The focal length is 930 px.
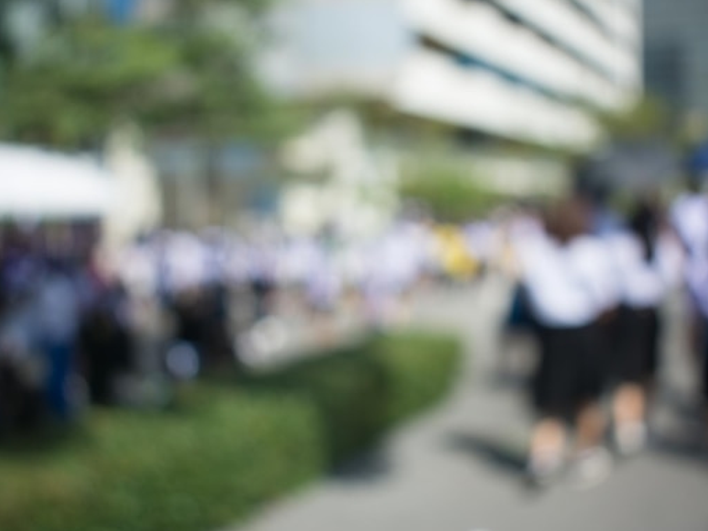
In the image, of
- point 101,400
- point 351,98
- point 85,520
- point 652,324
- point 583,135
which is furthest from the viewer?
point 583,135

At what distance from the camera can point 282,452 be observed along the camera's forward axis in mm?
5406

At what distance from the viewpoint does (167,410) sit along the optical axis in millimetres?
5335

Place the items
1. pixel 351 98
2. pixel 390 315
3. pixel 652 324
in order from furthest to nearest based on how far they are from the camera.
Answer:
pixel 351 98 → pixel 390 315 → pixel 652 324

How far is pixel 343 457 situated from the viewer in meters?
6.23

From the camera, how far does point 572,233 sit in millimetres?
5560

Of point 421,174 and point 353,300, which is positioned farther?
point 421,174

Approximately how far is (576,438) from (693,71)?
11937 millimetres

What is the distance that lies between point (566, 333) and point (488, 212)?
1026 inches

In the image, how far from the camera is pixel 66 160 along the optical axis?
13.4 metres

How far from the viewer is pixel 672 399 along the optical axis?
819 cm

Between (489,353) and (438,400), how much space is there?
11.9 feet

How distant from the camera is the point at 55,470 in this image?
3.99m

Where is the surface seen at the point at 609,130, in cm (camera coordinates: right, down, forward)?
(1201, -635, 4373)

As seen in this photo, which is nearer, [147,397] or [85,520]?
[85,520]

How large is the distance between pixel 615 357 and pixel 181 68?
12.7 meters

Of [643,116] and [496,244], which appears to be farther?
[643,116]

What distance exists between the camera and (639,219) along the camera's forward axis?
23.5ft

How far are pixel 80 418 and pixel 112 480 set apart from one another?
3.52 feet

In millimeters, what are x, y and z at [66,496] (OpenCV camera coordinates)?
(-1190, 956, 3861)

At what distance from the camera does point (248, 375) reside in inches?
257

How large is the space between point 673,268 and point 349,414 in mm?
5335

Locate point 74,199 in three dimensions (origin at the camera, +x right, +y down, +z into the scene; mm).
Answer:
(-3855, -904, 12860)
